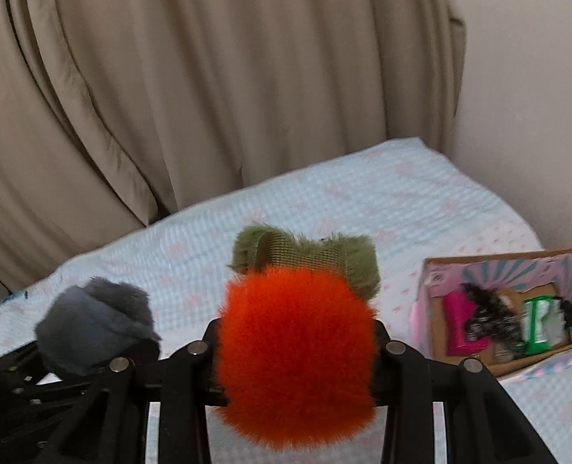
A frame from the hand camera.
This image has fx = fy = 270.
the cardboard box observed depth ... 34 centimetres
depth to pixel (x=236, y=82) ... 61 centimetres
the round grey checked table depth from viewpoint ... not in the image
